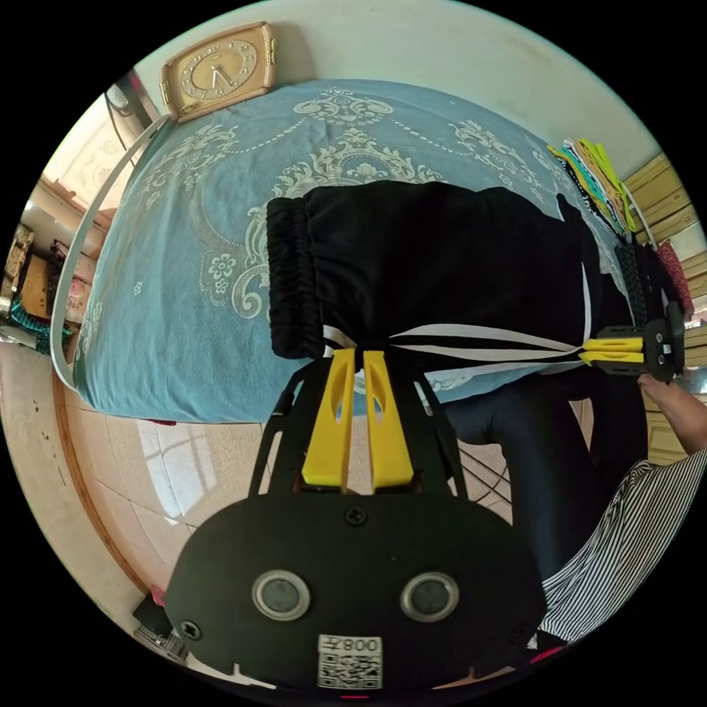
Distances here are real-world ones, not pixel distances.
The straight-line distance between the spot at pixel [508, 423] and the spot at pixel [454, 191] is 0.549 meters.
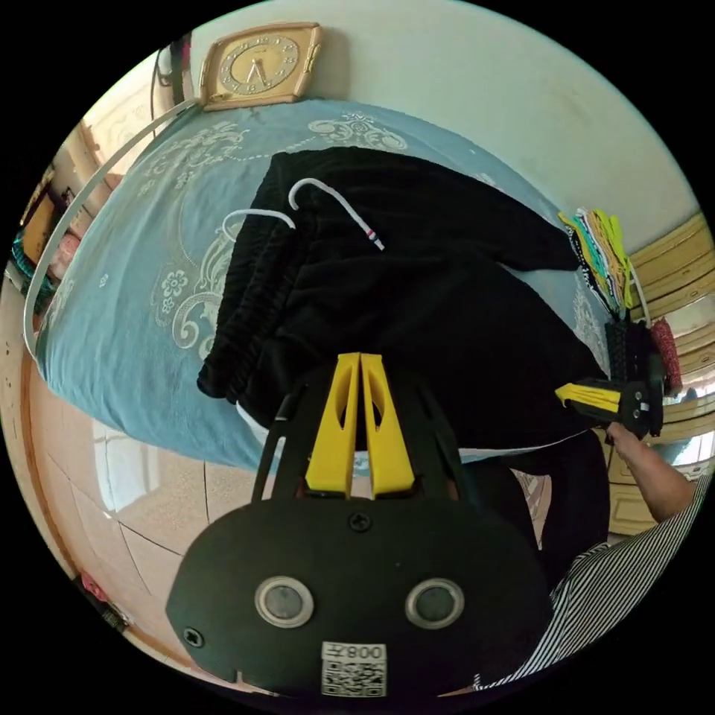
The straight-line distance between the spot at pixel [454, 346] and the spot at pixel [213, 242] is 0.476 meters.
